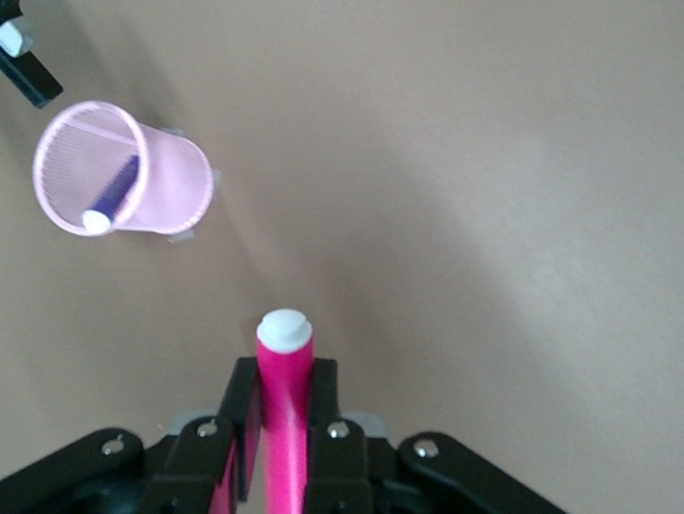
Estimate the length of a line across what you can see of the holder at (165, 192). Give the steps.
True size ≈ 12.9 cm
Edges: (39, 143), (199, 219)
Size in pixels = √((199 − 39)² + (219 − 143)²) = 177 px
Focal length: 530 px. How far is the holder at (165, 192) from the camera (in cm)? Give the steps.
Depth = focal length × true size ÷ size in pixels = 530 × 12.9 ÷ 177 = 38.6 cm
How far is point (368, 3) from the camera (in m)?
0.411
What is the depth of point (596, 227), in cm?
35.4
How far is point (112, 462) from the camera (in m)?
0.105
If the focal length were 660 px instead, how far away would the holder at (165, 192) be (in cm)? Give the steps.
Depth = focal length × true size ÷ size in pixels = 660 × 12.9 ÷ 177 = 48.1 cm
